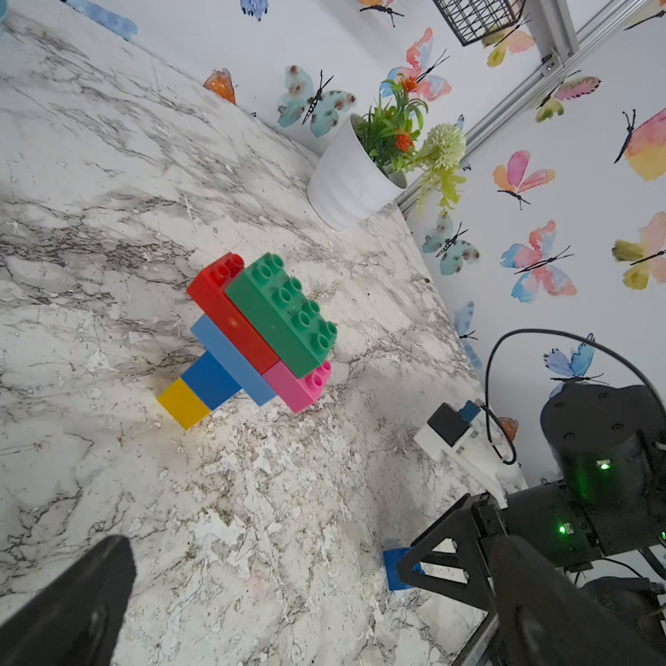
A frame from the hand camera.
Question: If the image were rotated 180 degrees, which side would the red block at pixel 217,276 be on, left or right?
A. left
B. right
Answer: B.

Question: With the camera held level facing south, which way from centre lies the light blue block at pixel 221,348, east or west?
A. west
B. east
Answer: B.

